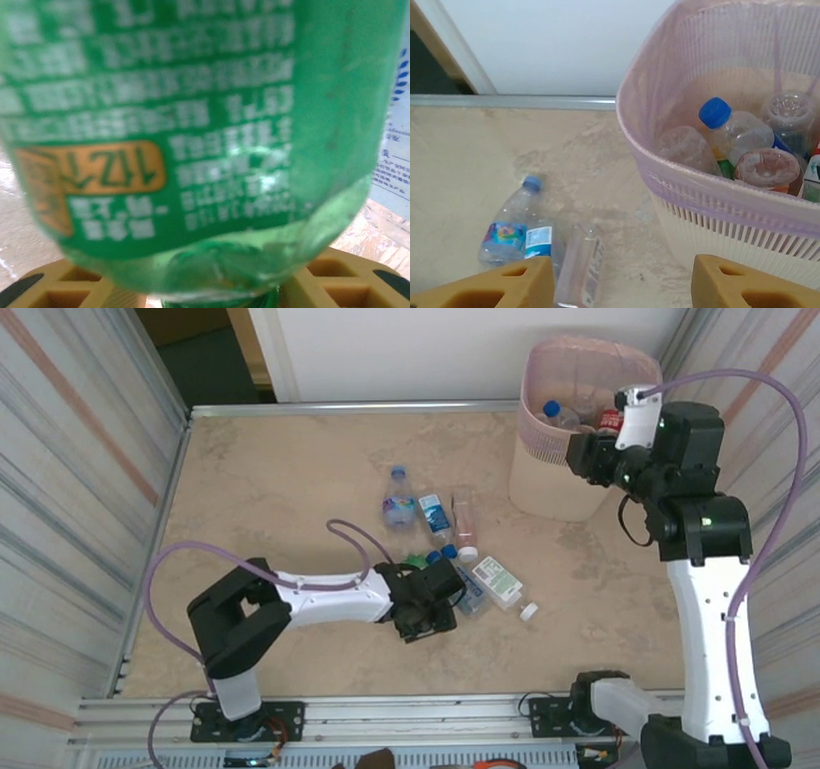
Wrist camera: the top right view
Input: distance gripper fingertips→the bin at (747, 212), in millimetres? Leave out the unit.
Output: 158
